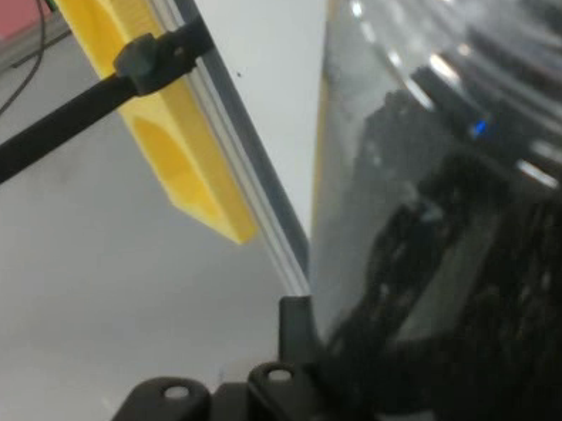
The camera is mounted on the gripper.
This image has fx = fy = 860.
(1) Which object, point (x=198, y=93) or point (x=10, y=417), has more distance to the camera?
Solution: Point (x=10, y=417).
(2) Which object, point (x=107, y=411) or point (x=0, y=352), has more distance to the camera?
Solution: Point (x=0, y=352).
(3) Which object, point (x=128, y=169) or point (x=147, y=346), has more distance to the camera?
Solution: Point (x=128, y=169).
